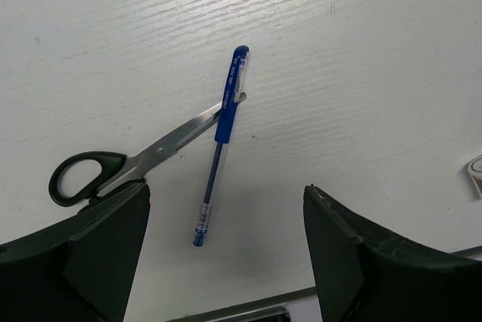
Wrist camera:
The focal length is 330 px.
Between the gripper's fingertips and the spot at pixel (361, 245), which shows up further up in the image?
The gripper's fingertips are further up in the image.
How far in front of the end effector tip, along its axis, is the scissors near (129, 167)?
Approximately 6.3 cm.
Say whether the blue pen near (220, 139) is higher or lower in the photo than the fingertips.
In the photo, the blue pen near (220, 139) appears higher than the fingertips.
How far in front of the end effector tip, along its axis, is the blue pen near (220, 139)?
Approximately 7.2 cm.
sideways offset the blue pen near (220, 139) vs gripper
0.6 cm left.
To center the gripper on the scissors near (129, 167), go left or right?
I'm going with left.
